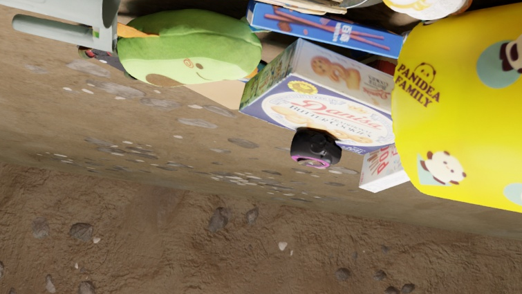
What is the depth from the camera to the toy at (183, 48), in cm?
75.7
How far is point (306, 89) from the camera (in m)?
0.729
